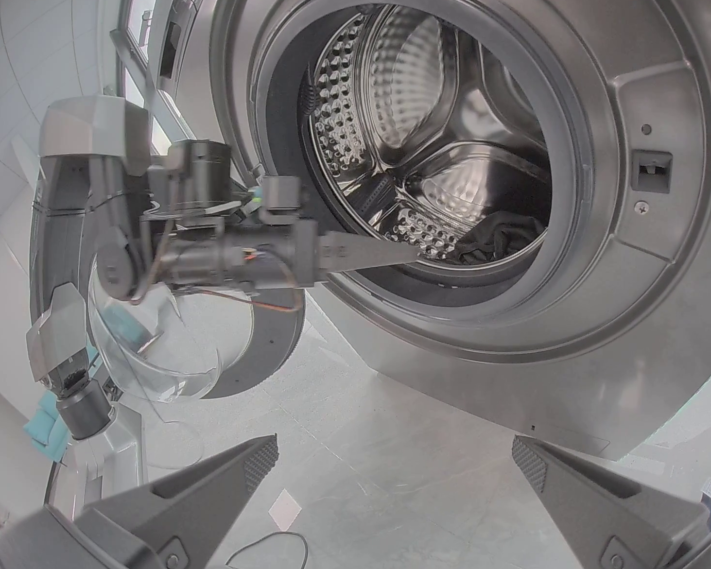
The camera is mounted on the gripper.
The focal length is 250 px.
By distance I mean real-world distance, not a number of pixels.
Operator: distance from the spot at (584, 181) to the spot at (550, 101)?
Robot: The distance of the spot at (584, 181) from the spot at (550, 101) is about 5 cm.
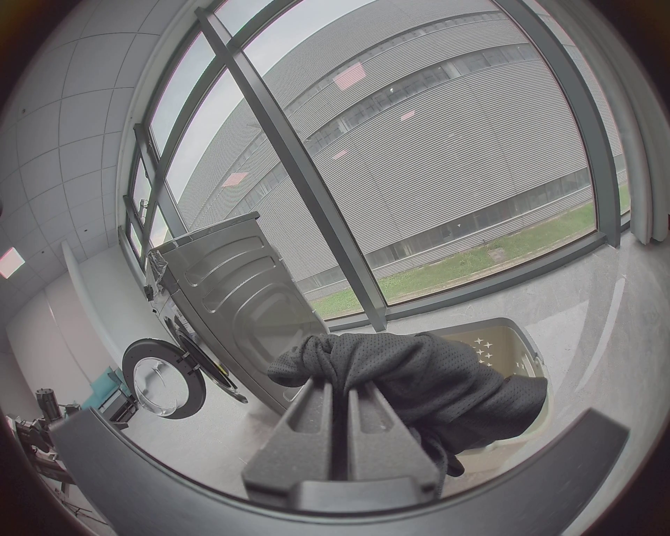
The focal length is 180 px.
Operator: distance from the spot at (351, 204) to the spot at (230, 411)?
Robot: The distance of the spot at (351, 204) from the spot at (230, 411) is about 145 cm.
